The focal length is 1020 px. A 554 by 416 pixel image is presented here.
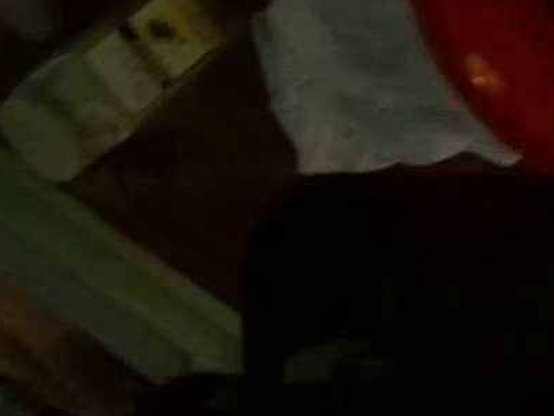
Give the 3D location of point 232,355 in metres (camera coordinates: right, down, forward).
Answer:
(-0.026, 0.089, 0.620)

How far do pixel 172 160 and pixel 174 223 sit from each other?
0.197 ft

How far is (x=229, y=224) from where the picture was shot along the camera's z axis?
0.578 metres

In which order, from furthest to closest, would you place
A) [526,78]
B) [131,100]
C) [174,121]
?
1. [174,121]
2. [131,100]
3. [526,78]

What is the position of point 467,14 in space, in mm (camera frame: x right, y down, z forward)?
(61, -62, 321)

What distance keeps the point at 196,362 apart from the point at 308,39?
263 mm

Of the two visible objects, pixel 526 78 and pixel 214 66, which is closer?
pixel 526 78

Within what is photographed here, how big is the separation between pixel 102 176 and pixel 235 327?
122 millimetres

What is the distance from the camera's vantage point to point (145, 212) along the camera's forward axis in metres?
0.621

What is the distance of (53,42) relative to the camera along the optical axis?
0.548 meters

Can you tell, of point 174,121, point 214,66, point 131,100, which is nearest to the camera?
point 131,100

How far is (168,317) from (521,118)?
1.134ft

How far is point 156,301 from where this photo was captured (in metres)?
0.628

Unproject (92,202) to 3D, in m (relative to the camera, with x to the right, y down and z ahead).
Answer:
(-0.114, -0.003, 0.648)

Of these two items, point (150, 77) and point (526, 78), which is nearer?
point (526, 78)

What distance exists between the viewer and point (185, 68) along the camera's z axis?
1.418ft

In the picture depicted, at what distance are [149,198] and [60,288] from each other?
0.342ft

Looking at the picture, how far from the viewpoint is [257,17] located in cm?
43.7

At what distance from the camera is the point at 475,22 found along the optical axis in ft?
1.057

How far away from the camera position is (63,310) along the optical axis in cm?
69.0

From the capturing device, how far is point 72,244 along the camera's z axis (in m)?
0.641

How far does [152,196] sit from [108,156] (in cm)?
3.4
